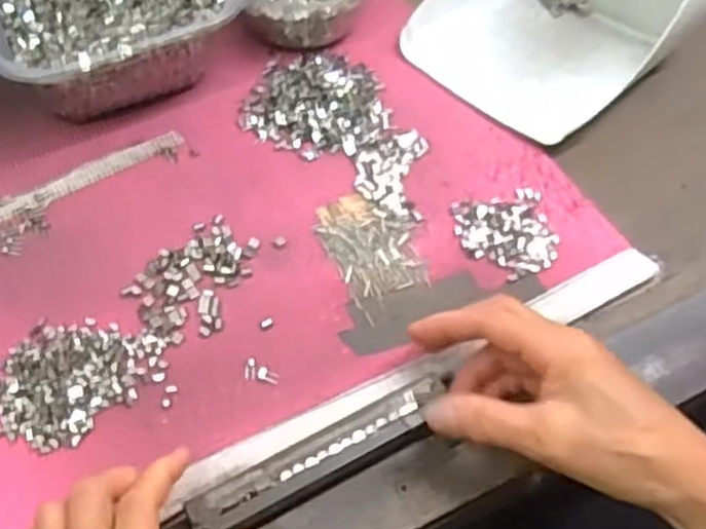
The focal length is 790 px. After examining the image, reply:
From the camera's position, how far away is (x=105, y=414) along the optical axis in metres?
0.428

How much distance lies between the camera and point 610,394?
378 mm

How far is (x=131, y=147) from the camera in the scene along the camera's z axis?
52.8 centimetres

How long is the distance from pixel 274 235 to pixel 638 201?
24.1 cm

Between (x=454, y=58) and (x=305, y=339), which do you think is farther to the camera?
(x=454, y=58)

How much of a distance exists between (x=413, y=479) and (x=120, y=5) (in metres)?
0.377

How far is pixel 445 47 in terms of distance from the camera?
1.951 feet

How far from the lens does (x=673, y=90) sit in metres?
0.591

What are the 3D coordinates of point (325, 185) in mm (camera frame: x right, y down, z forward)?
(-20, -52, 523)

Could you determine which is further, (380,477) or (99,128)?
(99,128)

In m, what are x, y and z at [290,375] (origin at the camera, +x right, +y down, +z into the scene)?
(-0.037, 0.063, 0.452)

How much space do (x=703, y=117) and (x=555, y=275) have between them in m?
0.178

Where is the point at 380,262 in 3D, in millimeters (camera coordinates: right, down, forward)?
(15, -1, 494)

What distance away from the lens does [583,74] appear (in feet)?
1.932

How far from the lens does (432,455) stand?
1.459 feet

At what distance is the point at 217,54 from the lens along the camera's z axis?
57.3 cm

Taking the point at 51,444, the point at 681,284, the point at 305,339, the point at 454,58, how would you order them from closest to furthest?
the point at 51,444, the point at 305,339, the point at 681,284, the point at 454,58

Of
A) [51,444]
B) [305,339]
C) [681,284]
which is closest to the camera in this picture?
[51,444]

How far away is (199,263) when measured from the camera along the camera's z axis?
48.1cm

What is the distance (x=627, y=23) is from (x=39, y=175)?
44.5 centimetres

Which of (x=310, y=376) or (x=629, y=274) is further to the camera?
(x=629, y=274)

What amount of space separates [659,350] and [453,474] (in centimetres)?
14.2

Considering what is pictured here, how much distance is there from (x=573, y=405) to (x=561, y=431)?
13 mm
